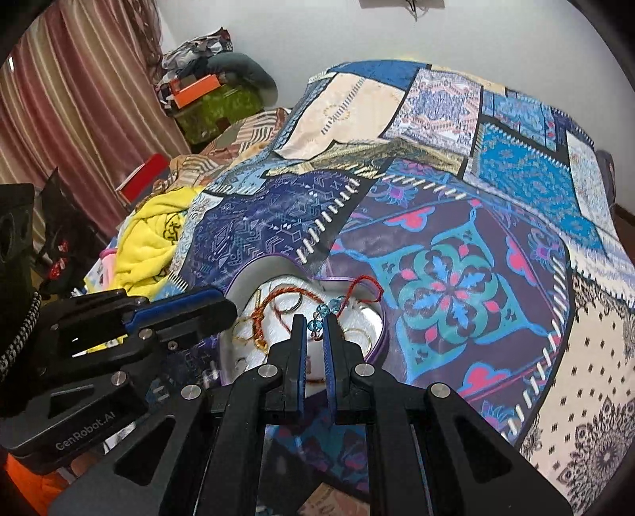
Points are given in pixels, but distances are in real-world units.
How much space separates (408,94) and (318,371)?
22.31 inches

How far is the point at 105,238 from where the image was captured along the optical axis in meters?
1.234

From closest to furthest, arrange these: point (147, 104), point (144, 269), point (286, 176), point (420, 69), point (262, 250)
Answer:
point (262, 250)
point (286, 176)
point (144, 269)
point (420, 69)
point (147, 104)

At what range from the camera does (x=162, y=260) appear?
14.80 inches

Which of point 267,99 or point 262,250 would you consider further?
point 267,99

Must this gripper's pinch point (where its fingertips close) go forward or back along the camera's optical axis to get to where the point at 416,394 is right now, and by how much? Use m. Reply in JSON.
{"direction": "back", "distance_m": 0.061}

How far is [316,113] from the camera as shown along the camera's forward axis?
1.407ft

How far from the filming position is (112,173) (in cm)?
118.0

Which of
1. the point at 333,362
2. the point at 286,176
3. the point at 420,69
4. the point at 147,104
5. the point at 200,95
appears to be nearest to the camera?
the point at 333,362

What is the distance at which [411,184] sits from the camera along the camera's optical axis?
199mm

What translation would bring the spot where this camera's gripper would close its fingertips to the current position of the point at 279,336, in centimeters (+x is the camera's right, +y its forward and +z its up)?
(-1.9, 1.0, -0.7)

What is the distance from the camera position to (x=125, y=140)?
116.8 cm

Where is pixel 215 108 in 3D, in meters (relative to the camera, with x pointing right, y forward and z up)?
(-0.558, 1.167, 0.916)

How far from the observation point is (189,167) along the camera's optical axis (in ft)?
2.538

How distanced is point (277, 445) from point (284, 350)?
0.078 metres

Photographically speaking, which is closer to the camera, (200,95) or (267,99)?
(200,95)

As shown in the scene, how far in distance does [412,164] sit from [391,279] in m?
0.140

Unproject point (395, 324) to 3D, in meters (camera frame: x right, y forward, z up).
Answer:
(0.055, 0.147, -0.040)

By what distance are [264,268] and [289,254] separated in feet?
0.134

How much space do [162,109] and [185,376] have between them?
6.025 feet

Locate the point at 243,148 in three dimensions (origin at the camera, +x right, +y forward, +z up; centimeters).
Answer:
(-25.1, 83.0, 43.1)

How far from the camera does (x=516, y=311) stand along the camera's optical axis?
113 mm

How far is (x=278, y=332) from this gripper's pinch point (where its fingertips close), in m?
0.023

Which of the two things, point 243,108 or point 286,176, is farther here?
point 243,108

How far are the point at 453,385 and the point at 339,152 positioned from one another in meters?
0.366

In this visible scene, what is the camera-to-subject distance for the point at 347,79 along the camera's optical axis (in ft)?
1.448

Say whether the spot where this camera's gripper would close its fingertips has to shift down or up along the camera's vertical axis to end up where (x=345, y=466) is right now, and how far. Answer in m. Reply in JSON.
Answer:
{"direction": "down", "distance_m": 0.080}
